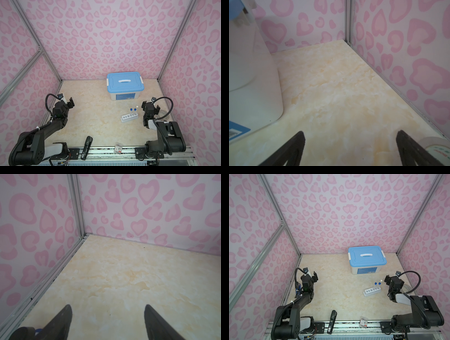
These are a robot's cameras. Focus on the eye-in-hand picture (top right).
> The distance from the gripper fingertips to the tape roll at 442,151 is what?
Measured from the fingertips, the tape roll at 442,151 is 14.8 cm away.
